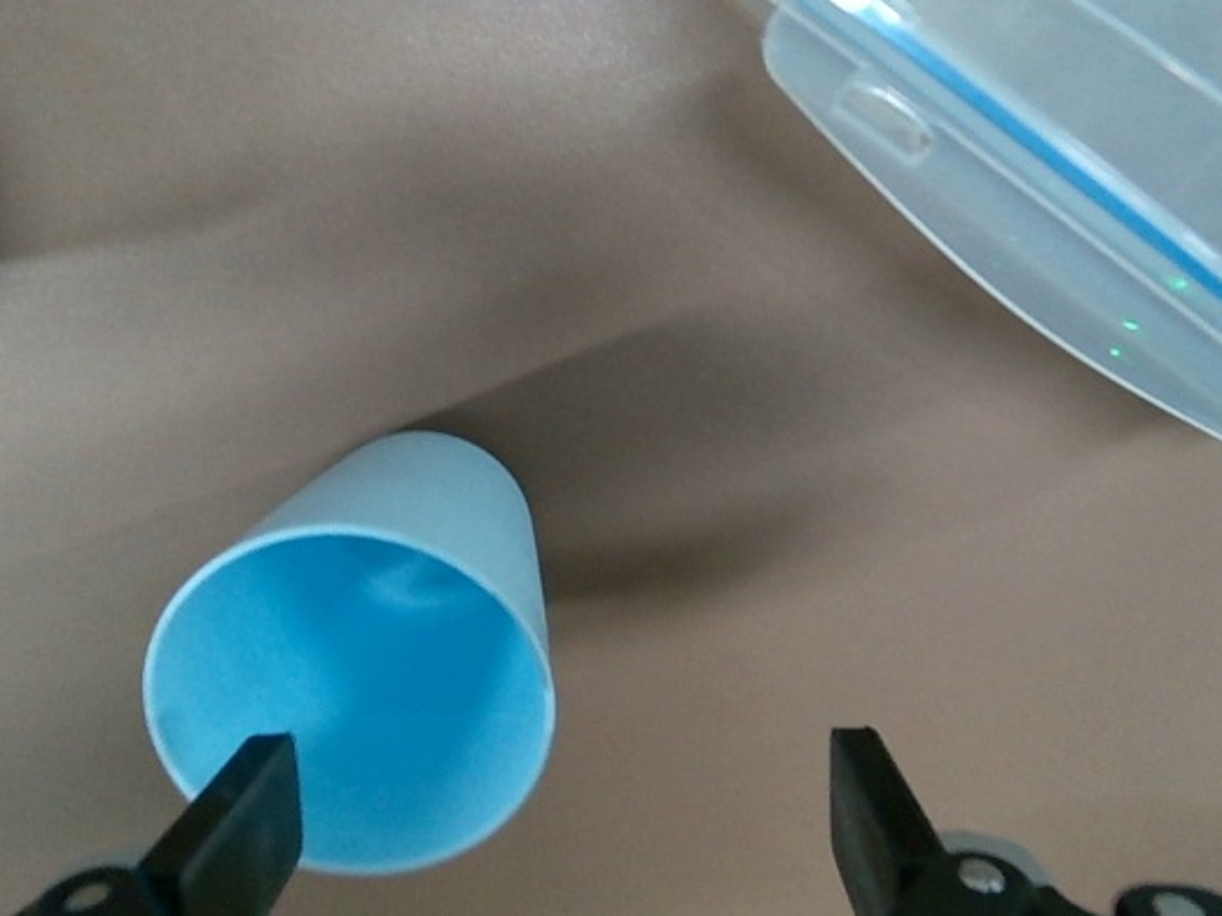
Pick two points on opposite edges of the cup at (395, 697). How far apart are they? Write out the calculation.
True size: about 7.3 cm
Endpoints: (261, 524), (496, 827)
Size in pixels = sqrt((496 - 261)^2 + (827 - 524)^2) = 383 px
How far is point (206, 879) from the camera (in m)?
0.117
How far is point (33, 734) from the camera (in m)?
0.263
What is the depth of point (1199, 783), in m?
0.282
